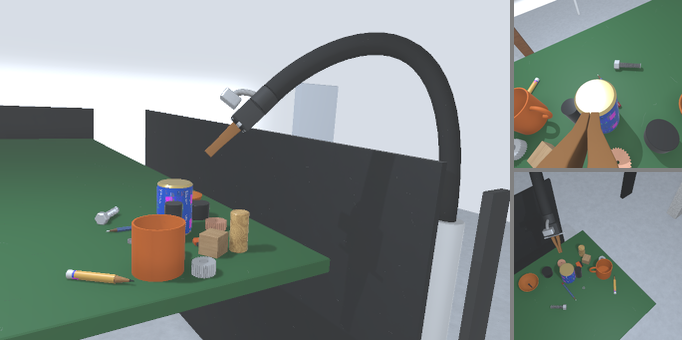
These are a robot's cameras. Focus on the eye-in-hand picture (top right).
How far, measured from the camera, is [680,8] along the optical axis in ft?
1.640

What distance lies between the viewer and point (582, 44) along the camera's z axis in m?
0.484

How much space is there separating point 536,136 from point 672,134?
0.978 feet

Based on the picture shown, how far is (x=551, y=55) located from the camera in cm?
48.0

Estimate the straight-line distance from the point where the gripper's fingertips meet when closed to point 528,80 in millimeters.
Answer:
393

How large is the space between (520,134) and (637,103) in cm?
30.7

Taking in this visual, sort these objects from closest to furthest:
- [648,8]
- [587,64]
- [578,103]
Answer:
[578,103], [587,64], [648,8]

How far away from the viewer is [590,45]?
0.470m

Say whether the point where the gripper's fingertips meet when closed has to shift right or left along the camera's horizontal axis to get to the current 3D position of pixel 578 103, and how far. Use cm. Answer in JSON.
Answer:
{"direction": "left", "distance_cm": 2.5}

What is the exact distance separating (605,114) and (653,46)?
32.7cm

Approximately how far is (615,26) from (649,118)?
1.358 feet

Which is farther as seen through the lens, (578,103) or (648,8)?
(648,8)

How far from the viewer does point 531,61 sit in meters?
0.483

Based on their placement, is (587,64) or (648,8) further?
(648,8)

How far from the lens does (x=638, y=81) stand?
0.330 m

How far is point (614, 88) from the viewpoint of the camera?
0.203 meters

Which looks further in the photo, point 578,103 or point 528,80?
point 528,80

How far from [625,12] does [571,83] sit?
0.454 meters

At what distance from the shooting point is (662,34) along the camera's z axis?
424mm

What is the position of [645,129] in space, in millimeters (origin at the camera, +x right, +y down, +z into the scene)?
(90, 85, 221)

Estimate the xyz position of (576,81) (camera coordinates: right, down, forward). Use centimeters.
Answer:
(-6.7, -0.8, 37.3)

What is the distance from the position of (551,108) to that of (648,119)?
0.253m

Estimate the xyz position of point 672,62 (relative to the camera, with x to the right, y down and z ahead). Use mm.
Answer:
(218, -63, 345)

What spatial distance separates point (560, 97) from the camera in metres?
0.349

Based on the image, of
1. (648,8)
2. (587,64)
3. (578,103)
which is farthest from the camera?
(648,8)

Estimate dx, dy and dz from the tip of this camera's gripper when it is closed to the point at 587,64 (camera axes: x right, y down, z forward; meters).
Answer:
(-0.028, -0.101, 0.297)
